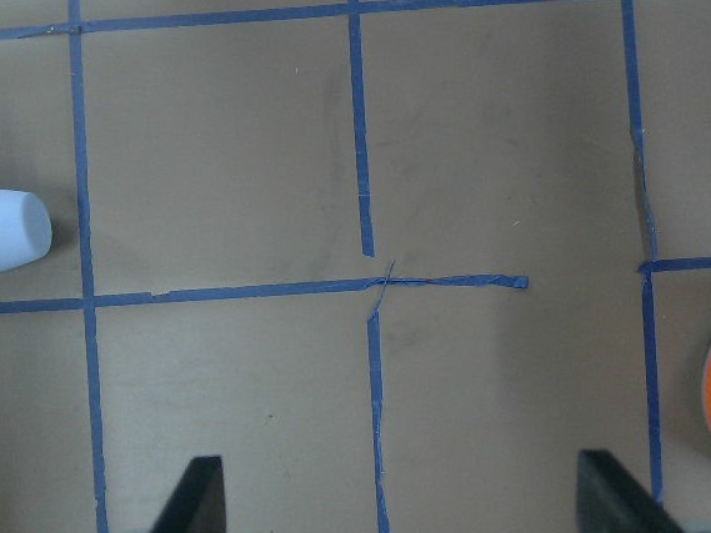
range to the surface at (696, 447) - 50.7 cm.
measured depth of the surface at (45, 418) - 51.0 cm.
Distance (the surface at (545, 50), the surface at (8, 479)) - 60.1 cm.
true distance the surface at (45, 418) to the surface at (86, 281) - 12.6 cm.
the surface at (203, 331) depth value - 50.7 cm.
